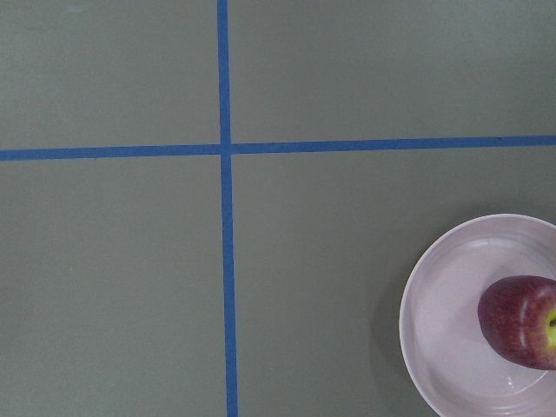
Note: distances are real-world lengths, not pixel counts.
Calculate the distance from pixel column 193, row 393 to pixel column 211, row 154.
0.223 meters.
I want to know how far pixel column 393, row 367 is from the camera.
0.376 meters.
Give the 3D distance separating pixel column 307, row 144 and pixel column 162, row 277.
0.186 meters.
